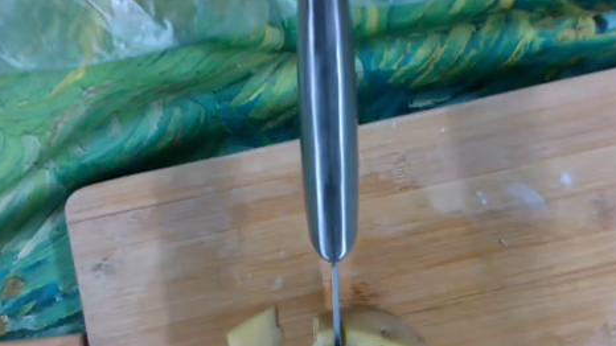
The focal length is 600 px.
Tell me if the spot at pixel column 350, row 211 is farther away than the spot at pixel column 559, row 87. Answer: No.
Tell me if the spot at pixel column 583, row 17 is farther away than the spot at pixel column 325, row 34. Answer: Yes.
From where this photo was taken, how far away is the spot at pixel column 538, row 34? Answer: Somewhere near 28.8cm.
